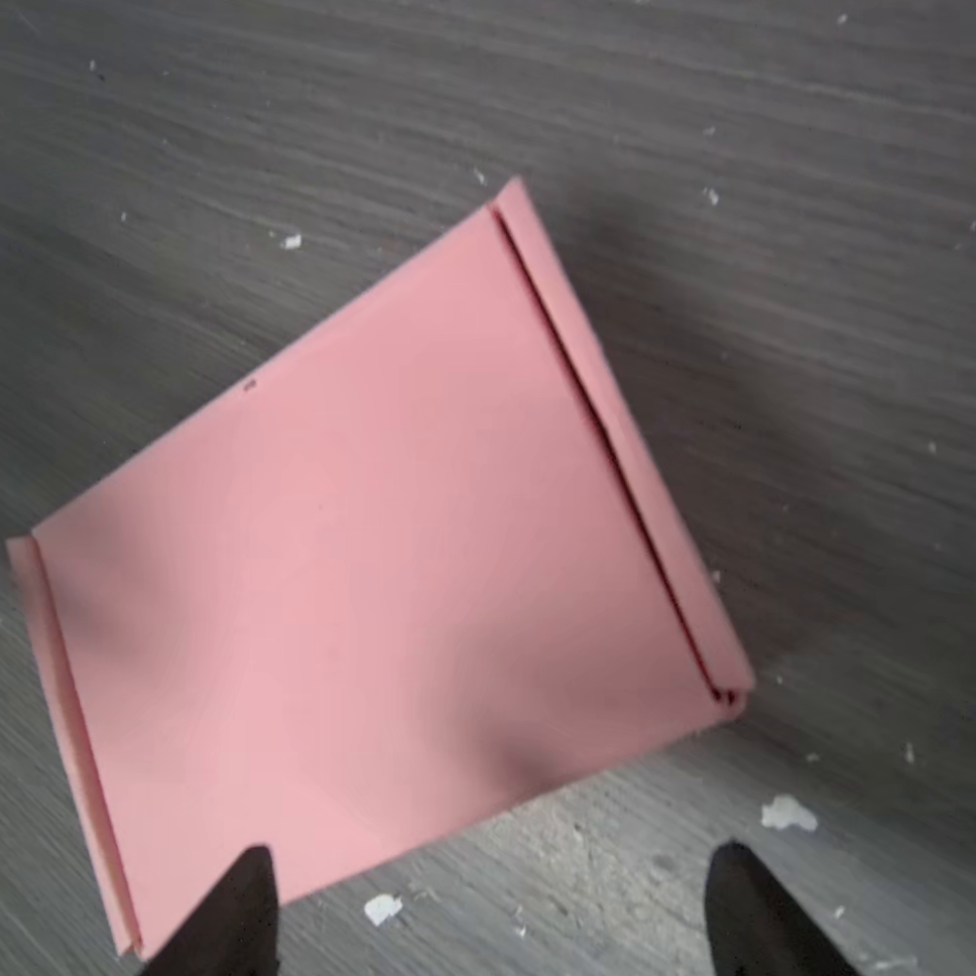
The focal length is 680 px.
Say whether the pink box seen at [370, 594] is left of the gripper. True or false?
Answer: true
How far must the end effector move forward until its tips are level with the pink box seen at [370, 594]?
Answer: Something like 5 cm.
